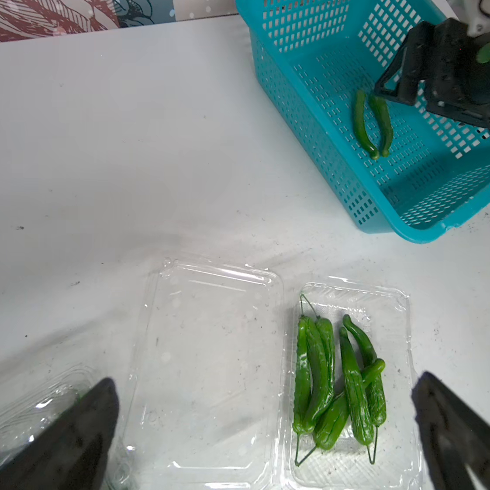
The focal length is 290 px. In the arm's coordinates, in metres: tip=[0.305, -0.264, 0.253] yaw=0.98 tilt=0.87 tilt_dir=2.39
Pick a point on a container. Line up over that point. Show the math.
Container: at (336, 471)
Spot straight below the gripper: (218, 364)
Error right in the image ~ 0.125 m
Error up in the image ~ -0.095 m
Image right, in the arm's axes = (cos(yaw), sin(yaw)) = (cos(0.98), sin(0.98)) = (0.557, 0.830)
Image up, in the arm's axes = (-sin(yaw), cos(yaw)) = (-0.830, 0.557)
Move = error right * image right + error up * image up = 0.125 * (0.557, 0.830) + (-0.095) * (-0.830, 0.557) = (0.148, 0.051) m
Goal = tip + move = (0.305, -0.264) + (0.148, 0.051) = (0.453, -0.213) m
Distance to move = sqrt(0.148**2 + 0.051**2) = 0.157 m
Lined up before moving (within 0.02 m)? 0.157 >= 0.02, so no
